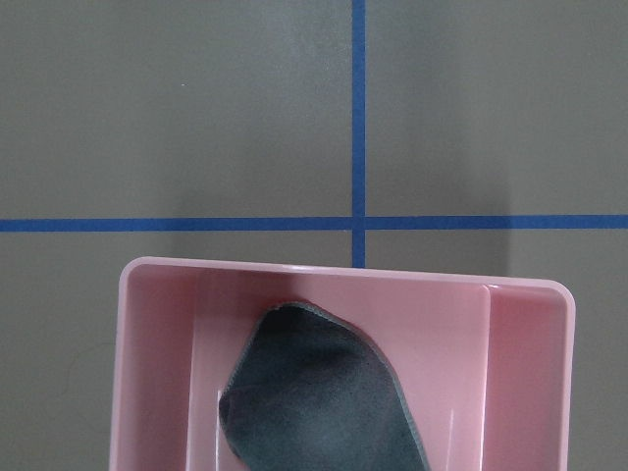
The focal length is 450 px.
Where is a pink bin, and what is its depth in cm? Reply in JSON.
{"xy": [156, 373], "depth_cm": 29.6}
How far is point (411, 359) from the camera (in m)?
0.34
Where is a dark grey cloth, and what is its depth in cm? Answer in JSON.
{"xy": [315, 393], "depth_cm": 30.8}
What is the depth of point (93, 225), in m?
0.36
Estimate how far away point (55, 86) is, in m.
0.36
